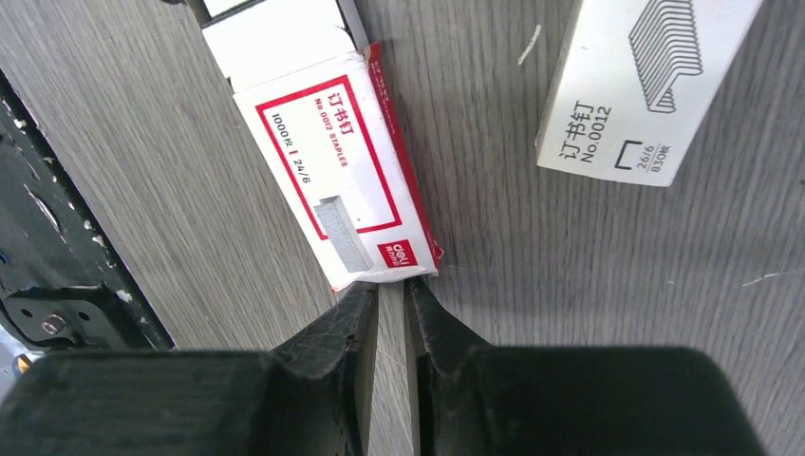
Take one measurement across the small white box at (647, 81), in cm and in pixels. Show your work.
Real size: about 3.1 cm
Edges: (563, 57), (710, 100)
Size in pixels = sqrt((710 - 563)^2 + (100 - 57)^2) = 153 px
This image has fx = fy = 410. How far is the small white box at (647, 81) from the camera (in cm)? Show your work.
Distance = focal length * real size / size in pixels = 410 * 3.1 / 153 = 8.3 cm
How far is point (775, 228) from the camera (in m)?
0.11
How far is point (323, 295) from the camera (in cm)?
16.5
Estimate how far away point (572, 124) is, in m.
0.09
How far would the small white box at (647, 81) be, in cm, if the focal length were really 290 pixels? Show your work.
Distance = focal length * real size / size in pixels = 290 * 3.1 / 153 = 5.9 cm
